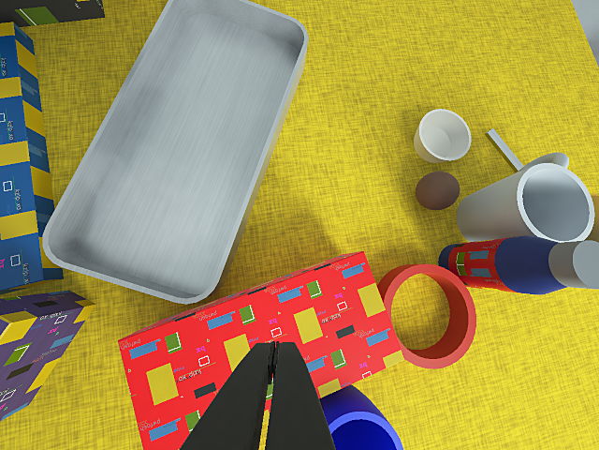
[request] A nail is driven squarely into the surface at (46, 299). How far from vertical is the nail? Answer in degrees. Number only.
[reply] 90
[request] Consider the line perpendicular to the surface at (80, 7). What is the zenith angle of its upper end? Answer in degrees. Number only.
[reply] 90
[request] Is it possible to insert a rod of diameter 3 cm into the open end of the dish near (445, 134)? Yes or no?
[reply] Yes.
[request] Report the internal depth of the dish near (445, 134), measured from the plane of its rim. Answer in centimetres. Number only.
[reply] 2
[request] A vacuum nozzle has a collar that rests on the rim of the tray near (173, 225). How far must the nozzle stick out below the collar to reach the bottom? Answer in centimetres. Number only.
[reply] 3
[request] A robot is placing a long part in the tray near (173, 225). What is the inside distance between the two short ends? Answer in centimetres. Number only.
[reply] 29
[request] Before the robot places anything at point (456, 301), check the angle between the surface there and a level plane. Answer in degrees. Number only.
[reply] 90
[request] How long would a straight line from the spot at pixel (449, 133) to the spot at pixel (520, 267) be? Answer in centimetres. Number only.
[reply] 17
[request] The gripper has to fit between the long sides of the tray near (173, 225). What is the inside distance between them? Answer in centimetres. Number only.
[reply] 14
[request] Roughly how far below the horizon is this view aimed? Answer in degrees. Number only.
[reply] 79
